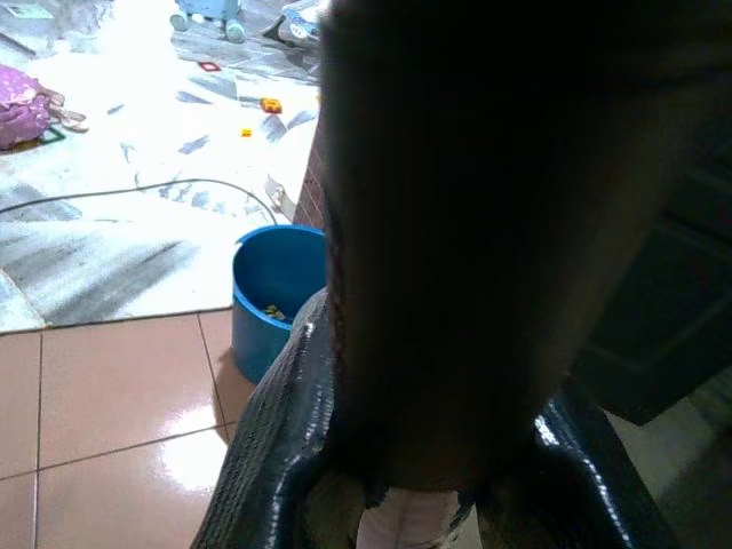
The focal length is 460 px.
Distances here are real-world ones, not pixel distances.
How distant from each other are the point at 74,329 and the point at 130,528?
402 mm

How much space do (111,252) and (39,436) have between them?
1.454 feet

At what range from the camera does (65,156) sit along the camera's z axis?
50.17 inches

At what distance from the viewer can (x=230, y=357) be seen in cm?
97.7

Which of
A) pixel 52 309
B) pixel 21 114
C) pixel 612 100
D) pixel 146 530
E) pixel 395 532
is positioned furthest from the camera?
pixel 21 114

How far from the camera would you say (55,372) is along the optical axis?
33.55 inches

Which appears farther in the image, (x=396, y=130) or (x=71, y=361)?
(x=71, y=361)

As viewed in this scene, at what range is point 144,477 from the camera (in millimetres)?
778

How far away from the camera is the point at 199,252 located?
46.07 inches

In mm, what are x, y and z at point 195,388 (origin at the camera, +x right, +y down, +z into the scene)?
(-335, 238, 907)

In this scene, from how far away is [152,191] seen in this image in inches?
50.30

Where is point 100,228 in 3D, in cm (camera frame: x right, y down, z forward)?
(-64.7, -9.3, 112.6)

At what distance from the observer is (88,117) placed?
142.9 cm

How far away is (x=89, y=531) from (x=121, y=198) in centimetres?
80.6

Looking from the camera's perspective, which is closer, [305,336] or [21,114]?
[305,336]

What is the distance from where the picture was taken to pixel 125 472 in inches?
30.49

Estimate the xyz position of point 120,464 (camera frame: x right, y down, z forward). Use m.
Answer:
(-0.415, 0.336, 0.782)

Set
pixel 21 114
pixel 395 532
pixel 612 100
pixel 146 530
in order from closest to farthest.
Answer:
pixel 612 100 < pixel 395 532 < pixel 146 530 < pixel 21 114

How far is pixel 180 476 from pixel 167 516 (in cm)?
6.3

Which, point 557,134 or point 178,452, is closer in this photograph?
point 557,134

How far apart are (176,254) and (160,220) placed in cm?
13.3

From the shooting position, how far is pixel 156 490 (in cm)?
77.0

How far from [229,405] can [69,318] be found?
1.225ft
